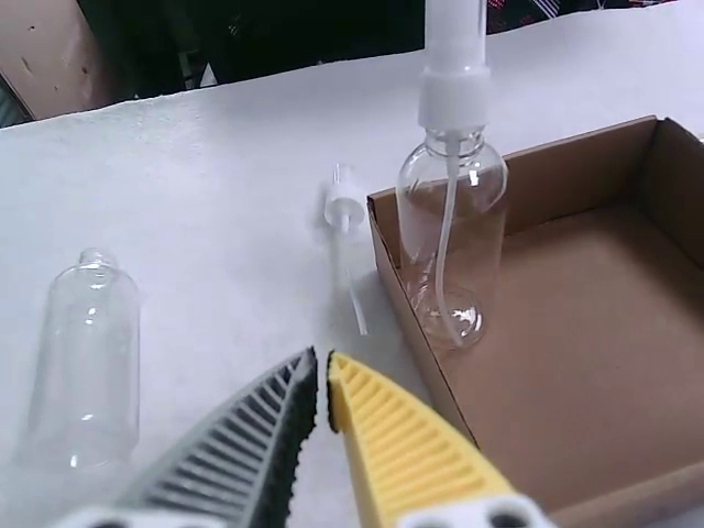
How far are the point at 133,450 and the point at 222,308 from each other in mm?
79

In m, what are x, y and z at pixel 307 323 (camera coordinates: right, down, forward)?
(-0.023, 0.030, 0.251)

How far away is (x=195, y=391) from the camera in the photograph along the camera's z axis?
0.23m

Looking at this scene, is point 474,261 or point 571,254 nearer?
point 474,261

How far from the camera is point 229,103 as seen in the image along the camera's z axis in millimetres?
401

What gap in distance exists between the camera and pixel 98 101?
3.608ft

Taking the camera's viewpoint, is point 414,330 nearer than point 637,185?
Yes

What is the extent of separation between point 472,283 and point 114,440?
170mm

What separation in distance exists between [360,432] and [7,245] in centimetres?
31.1

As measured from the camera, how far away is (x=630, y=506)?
0.16 meters

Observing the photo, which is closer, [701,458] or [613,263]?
[701,458]

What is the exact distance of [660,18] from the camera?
421 millimetres

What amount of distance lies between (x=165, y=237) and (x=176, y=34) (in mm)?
1341

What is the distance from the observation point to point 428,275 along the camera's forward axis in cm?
20.3

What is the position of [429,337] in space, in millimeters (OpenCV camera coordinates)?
(36, 33, 231)

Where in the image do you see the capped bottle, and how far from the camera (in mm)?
(452,237), 185 mm

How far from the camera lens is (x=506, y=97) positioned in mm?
364

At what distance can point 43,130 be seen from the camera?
0.41m
